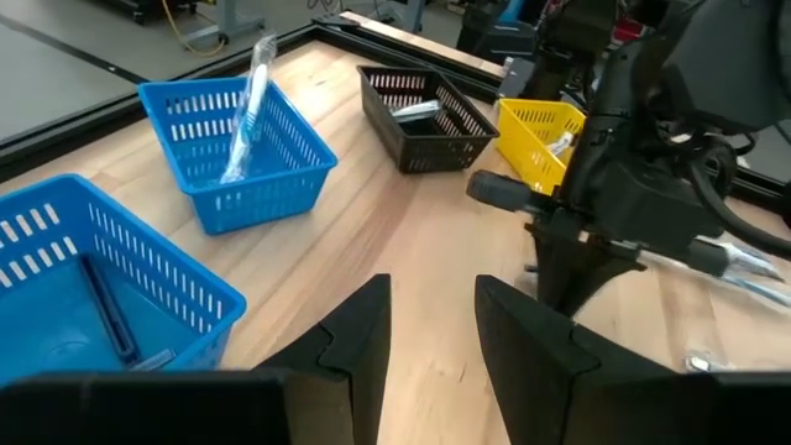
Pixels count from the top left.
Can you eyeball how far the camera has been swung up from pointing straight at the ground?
48°
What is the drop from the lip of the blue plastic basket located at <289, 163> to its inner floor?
5.9 centimetres
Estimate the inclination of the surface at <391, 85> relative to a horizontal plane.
72°
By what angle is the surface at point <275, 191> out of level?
79°
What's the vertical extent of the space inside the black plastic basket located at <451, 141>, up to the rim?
4.8 centimetres
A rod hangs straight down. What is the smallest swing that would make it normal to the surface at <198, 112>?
80°
